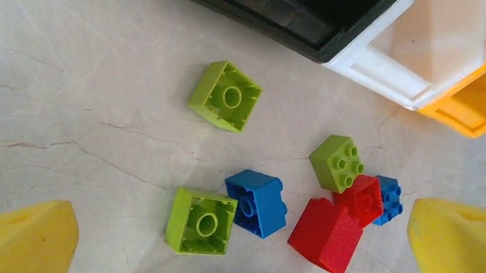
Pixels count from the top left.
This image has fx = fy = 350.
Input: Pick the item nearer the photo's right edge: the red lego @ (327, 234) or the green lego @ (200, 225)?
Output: The red lego.
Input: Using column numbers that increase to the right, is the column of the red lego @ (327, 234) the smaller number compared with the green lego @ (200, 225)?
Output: No.
